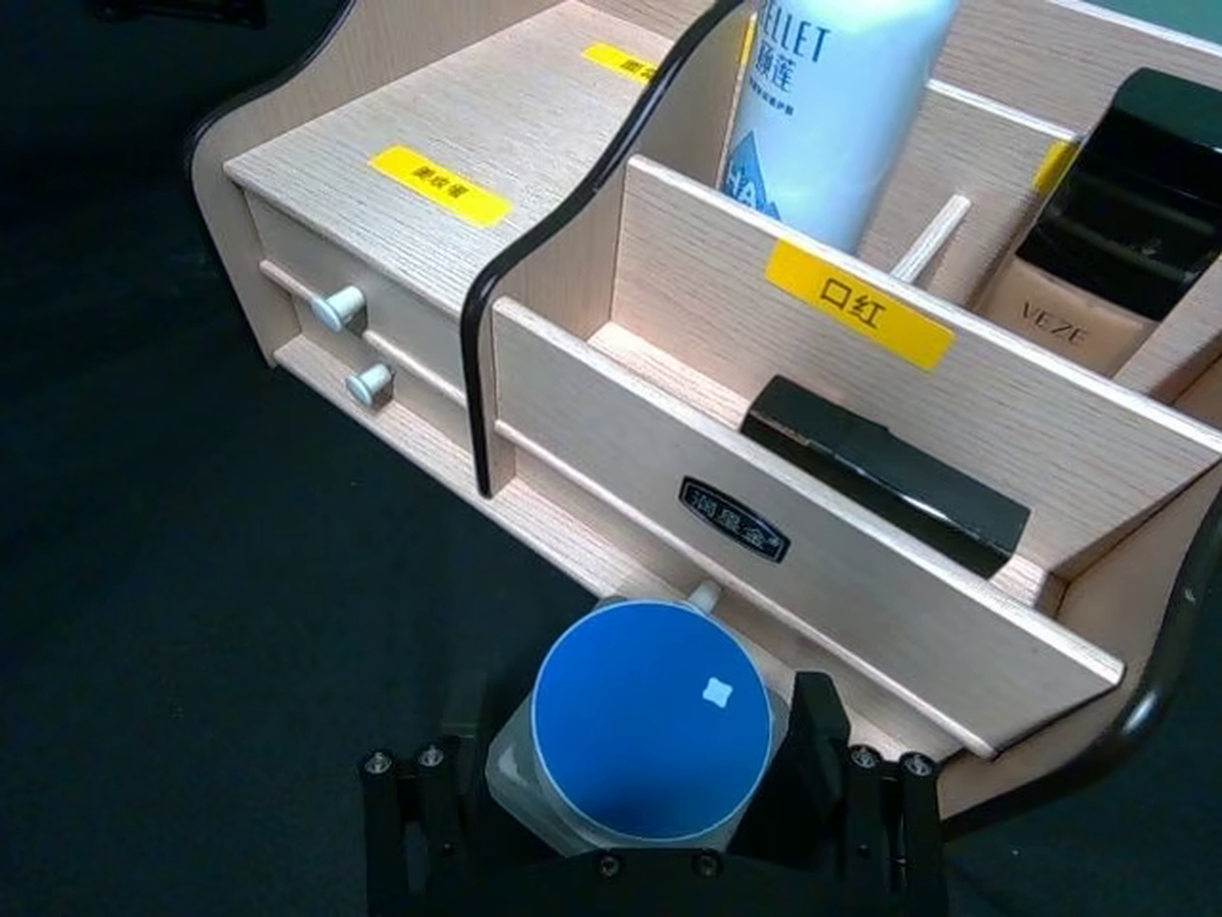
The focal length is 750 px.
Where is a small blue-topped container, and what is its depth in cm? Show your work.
Location: (650, 723)
Edges: (537, 675), (749, 804)
Size in pixels = √((749 − 537)² + (804 − 675)²) = 248 px
Physical size ≈ 5.3 cm
Depth = focal length × physical size ÷ size in pixels = 750 × 5.3 ÷ 248 = 16.0 cm
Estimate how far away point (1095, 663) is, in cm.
14.2
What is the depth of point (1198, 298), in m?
0.195
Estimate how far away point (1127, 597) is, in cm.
16.2
